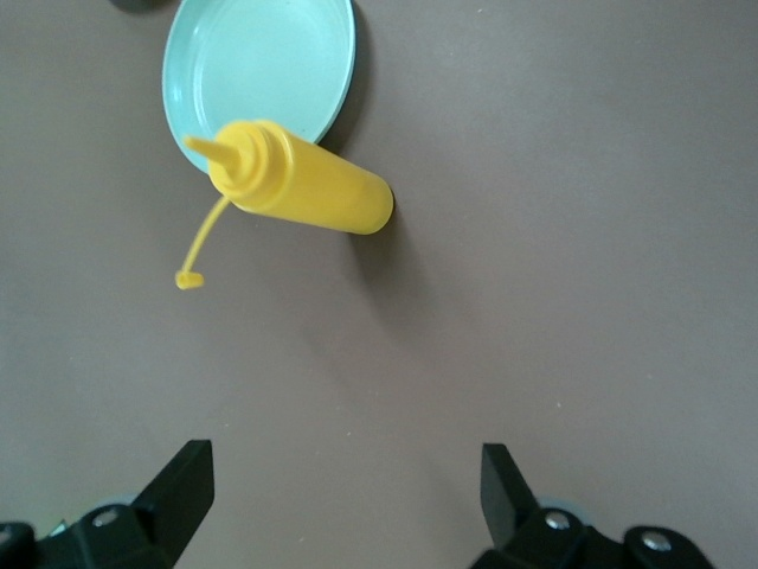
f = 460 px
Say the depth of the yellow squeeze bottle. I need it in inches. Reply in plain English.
Relative to the camera, the yellow squeeze bottle sits at a depth of 8.7 inches.
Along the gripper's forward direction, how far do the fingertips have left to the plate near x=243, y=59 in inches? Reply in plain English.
The gripper's remaining advance to be level with the plate is 10.4 inches.
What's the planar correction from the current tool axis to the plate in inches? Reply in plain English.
The planar move that aligns the end effector with the plate is 4.3 inches to the left and 9.0 inches up.
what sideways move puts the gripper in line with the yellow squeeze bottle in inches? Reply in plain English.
The arm's lateral step to align the jaws with the yellow squeeze bottle is 1.7 inches to the left.
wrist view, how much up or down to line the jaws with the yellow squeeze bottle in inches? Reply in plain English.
The vertical component of the yellow squeeze bottle's offset from the gripper axis, in the wrist image, is 4.2 inches up.
